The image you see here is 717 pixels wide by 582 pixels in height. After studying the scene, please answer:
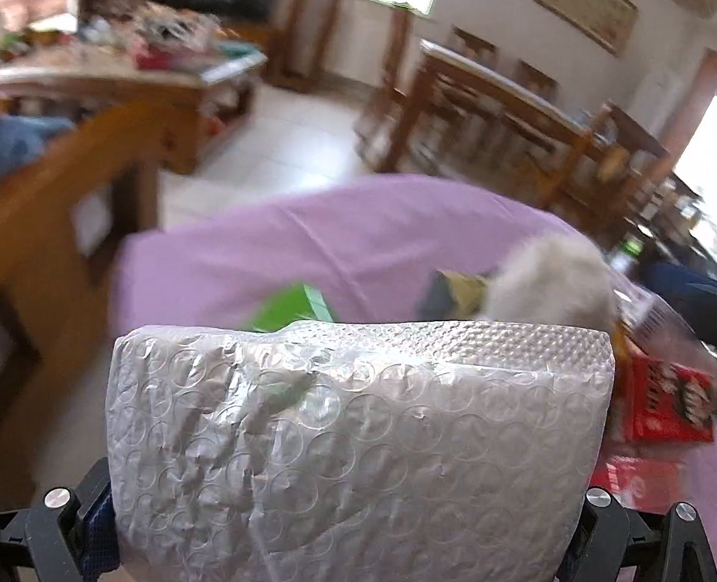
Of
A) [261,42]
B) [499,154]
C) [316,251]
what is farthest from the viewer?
[499,154]

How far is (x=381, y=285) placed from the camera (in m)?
0.212

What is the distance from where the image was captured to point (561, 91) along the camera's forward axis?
269.9 cm

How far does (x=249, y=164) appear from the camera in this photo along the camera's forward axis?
5.444 ft

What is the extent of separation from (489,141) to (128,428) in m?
3.385

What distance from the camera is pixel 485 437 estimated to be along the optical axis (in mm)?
62

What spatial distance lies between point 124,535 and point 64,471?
86.5cm

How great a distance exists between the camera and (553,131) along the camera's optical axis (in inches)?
64.68

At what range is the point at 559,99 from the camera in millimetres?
2751

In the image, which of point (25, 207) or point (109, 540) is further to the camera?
point (25, 207)

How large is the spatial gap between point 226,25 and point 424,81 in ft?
6.320

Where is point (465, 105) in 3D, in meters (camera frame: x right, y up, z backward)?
(0.833, 1.407, -2.514)

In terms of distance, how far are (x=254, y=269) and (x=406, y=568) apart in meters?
0.177

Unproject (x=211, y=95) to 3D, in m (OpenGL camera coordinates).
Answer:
(-0.560, 0.795, -1.259)

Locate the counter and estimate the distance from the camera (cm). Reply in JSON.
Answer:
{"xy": [321, 228], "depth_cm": 23.1}

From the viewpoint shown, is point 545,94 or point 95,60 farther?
point 545,94

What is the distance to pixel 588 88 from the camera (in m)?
2.603

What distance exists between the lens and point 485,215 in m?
0.328
